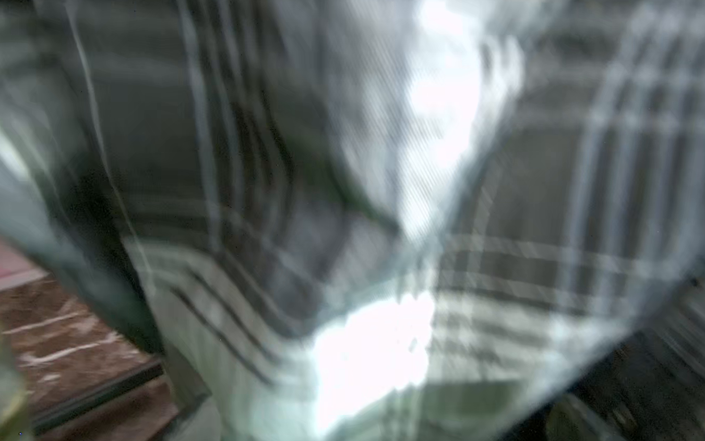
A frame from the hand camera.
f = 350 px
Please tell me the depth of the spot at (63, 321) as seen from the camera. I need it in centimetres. 40.2 centimetres
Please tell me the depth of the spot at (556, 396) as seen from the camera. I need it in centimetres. 9.7 centimetres
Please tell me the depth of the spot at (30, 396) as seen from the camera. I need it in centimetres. 34.4 centimetres
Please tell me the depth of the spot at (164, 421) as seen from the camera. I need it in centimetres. 35.6 centimetres
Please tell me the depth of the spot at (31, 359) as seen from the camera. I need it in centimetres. 36.7 centimetres
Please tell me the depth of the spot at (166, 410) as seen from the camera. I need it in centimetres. 36.3 centimetres
